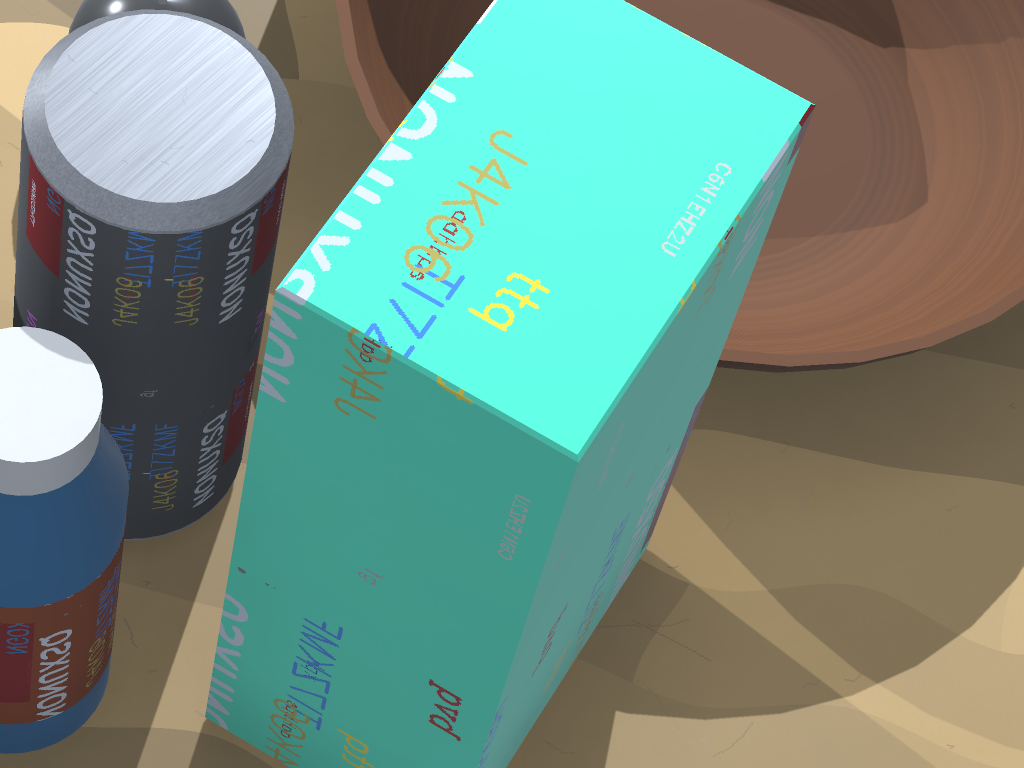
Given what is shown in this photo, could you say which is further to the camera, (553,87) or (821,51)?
(821,51)

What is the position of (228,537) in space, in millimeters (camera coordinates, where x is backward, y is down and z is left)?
(-778, 35, 64)

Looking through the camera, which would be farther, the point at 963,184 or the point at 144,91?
the point at 963,184

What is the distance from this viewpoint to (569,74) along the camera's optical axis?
25.11 inches

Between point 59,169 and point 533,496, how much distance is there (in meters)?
0.121

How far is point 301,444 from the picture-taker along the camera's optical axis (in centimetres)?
64.2

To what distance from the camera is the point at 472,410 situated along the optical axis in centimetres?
60.1

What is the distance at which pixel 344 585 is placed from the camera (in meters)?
0.674

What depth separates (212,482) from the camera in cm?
76.3

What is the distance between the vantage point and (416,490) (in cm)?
63.2

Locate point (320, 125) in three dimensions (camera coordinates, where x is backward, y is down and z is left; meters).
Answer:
(-0.840, -0.063, 0.047)

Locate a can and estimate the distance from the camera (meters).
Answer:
(156,239), 0.665 meters

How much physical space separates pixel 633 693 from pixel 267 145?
0.171 meters

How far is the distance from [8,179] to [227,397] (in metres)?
0.116

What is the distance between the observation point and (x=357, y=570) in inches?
26.26

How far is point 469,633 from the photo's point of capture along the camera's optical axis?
663 mm

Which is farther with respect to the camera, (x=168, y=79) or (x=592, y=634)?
(x=592, y=634)

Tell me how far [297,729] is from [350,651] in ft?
0.152
